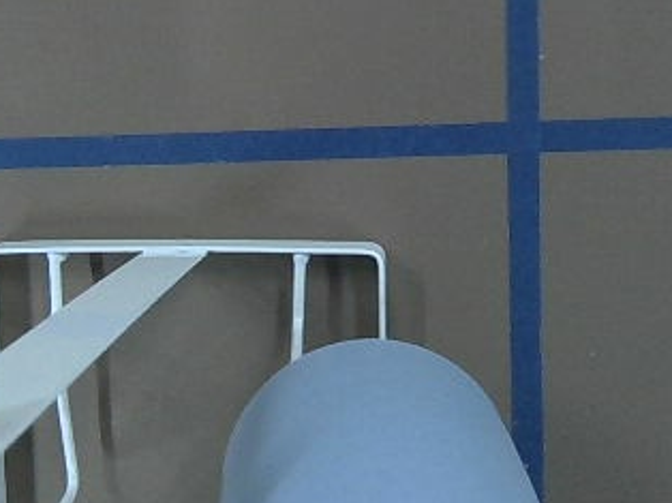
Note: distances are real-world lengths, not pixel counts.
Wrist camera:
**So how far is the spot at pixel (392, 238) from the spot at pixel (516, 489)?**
12.6 cm.

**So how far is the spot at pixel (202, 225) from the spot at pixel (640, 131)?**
14.3 cm.

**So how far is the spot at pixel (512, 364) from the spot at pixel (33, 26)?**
19.1 cm.

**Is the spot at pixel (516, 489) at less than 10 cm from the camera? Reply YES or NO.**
NO.

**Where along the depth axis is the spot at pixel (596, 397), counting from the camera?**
32.4 cm.

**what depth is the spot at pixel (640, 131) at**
30.7 cm.

